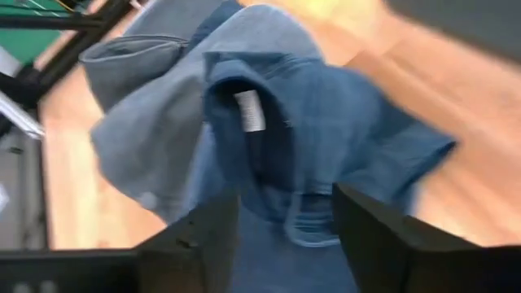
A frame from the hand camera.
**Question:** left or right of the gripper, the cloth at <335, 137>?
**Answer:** Right.

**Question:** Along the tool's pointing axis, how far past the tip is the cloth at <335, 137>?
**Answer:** 89 millimeters.

